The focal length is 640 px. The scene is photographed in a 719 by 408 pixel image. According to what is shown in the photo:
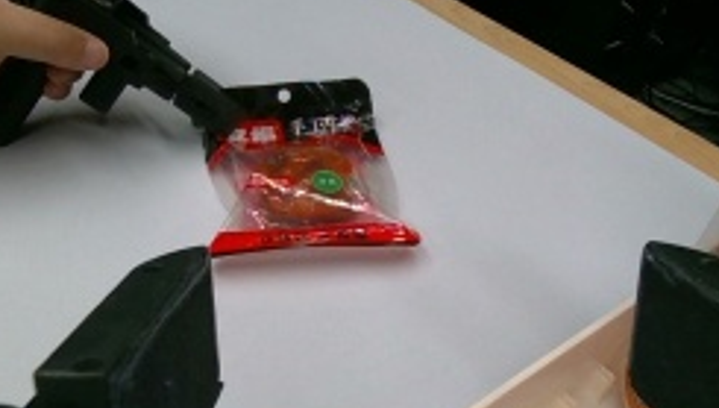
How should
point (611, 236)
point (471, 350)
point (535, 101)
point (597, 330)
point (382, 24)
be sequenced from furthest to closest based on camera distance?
point (382, 24) → point (535, 101) → point (611, 236) → point (471, 350) → point (597, 330)

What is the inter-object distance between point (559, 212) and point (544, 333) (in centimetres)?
9.8

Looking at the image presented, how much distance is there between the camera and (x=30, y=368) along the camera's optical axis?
10.72 inches

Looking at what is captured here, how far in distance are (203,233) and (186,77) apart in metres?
0.098

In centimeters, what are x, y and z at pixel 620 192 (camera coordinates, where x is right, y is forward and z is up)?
(16.5, 40.1, 0.7)

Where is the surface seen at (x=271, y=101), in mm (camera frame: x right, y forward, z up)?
(-54, 402, 63)

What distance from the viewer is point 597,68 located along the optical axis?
170.7cm

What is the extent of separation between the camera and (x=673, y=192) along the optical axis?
405 millimetres

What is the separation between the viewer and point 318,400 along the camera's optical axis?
0.270 meters

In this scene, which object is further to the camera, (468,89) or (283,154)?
(468,89)

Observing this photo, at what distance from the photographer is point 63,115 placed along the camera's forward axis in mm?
418

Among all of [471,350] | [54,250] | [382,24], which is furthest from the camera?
[382,24]

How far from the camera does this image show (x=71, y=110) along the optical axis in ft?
1.388

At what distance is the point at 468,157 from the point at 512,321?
139 millimetres

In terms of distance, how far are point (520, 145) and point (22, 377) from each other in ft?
1.055

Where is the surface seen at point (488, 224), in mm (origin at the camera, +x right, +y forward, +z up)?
(75, 368, -12)

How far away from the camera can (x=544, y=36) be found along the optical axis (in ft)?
5.537

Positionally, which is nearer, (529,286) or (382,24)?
(529,286)

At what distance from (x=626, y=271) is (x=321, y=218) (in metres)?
0.170

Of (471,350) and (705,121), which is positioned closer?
(471,350)

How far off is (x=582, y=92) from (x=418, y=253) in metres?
0.251

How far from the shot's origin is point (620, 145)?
0.442m

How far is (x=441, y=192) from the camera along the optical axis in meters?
0.387
